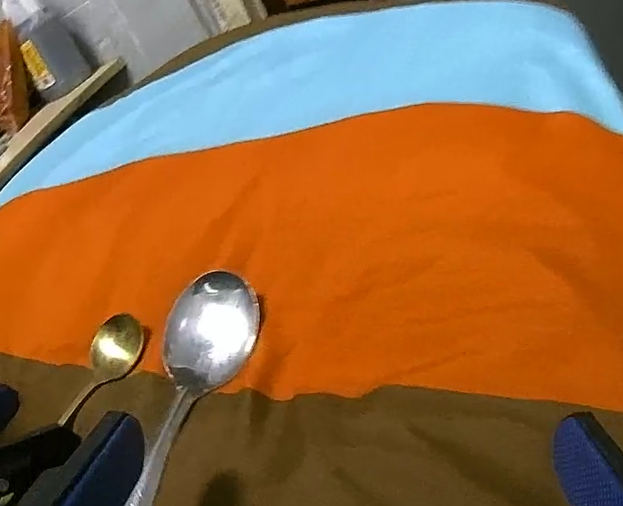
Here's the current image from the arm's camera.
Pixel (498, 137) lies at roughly 206 millimetres from the camera.
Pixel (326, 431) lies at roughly 133 millimetres from the camera.
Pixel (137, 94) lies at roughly 432 millimetres from the camera.
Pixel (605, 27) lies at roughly 856 millimetres from the camera.
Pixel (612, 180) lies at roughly 181 millimetres from the camera.
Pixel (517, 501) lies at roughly 100 millimetres from the camera.
